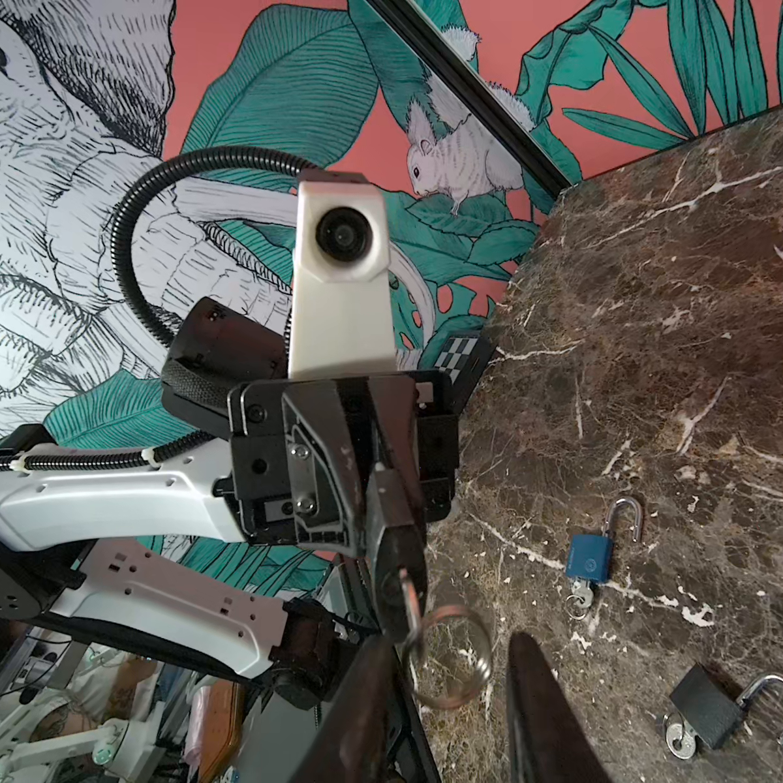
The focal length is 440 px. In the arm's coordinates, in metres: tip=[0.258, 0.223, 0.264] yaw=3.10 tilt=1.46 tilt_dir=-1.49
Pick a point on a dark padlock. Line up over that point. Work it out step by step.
Dark padlock: at (399, 560)
Spot straight below the gripper: right of the picture
Error right in the picture ~ -0.001 m
Error up in the picture ~ 0.018 m
Picture right, in the arm's axes = (cos(yaw), sin(yaw)) = (cos(3.10), sin(3.10)) = (-0.999, 0.042)
Picture up, in the arm's axes = (-sin(yaw), cos(yaw)) = (-0.042, -0.999)
Move = error right * picture right + error up * picture up = -0.001 * (-0.999, 0.042) + 0.018 * (-0.042, -0.999) = (0.000, -0.018) m
New position = tip + move = (0.258, 0.223) + (0.000, -0.018) = (0.258, 0.205) m
Length of the move = sqrt(0.000**2 + (-0.018)**2) = 0.018 m
Already lined up (within 0.02 m)? 0.018 < 0.02, so yes
